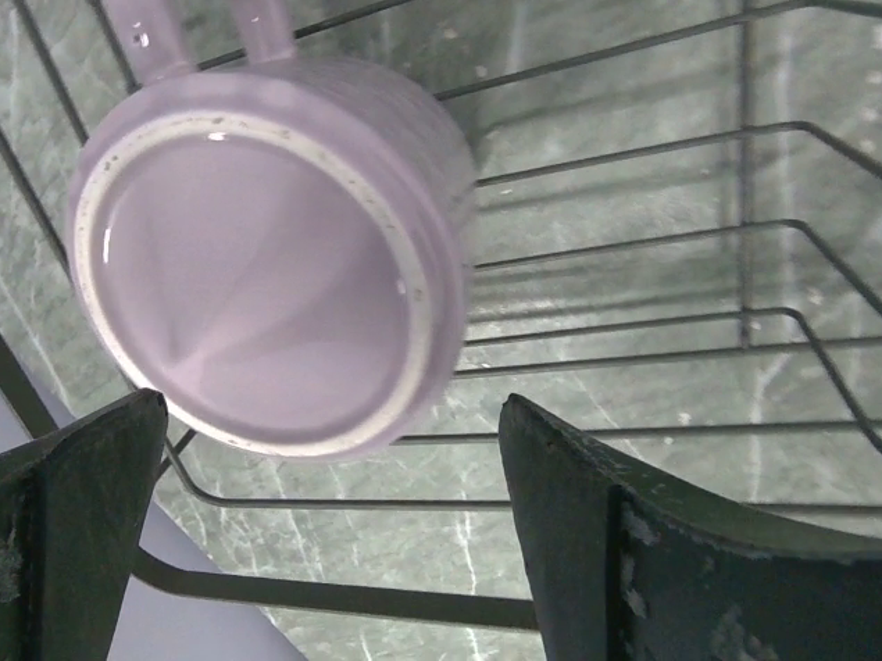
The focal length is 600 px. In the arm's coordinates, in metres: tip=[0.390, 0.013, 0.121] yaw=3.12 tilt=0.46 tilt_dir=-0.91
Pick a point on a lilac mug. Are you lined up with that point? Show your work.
Lilac mug: at (271, 189)
Going straight down, the gripper lands at: (331, 398)
Offset right in the picture ≈ -0.013 m
Offset up in the picture ≈ 0.052 m
Picture right, in the arm's axes = (cos(yaw), sin(yaw)) = (cos(3.12), sin(3.12)) = (-1.000, 0.022)
Picture up, in the arm's axes = (-sin(yaw), cos(yaw)) = (-0.022, -1.000)
Move = offset right × picture right + offset up × picture up = -0.013 × (-1.000, 0.022) + 0.052 × (-0.022, -1.000) = (0.012, -0.052) m
Goal = tip + move = (0.390, 0.013) + (0.012, -0.052) = (0.402, -0.039) m
Distance to move = √(0.012² + (-0.052)²) = 0.053 m
Lined up (within 0.02 m)? 0.053 ≥ 0.02, so no
